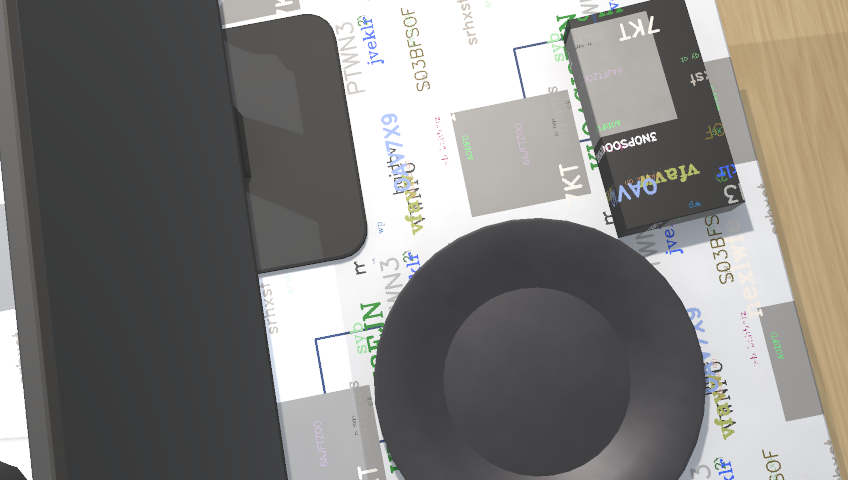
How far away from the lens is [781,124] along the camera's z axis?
1507 millimetres

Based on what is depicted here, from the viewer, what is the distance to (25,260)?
31.0 cm

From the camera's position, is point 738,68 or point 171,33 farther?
point 738,68

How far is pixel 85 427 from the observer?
328 mm

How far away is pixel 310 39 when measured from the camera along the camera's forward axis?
78.5 centimetres

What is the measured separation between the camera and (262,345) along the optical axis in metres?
0.647

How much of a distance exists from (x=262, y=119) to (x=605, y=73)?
0.293 meters

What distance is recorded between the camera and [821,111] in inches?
59.33

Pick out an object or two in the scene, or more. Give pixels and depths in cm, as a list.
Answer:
- box (651,116): 72.8 cm

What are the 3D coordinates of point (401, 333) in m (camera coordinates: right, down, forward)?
(-0.018, 0.076, 0.735)

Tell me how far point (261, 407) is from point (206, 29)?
10.74 inches

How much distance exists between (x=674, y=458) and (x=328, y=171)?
0.366 meters

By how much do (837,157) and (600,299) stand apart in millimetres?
946

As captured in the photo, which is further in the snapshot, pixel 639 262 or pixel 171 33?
pixel 639 262

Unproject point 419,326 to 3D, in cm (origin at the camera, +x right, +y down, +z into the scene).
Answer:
(-0.4, 7.1, 73.9)

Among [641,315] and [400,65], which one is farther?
[400,65]

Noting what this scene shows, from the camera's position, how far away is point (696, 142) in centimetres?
72.3

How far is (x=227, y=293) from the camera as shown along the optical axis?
0.572m
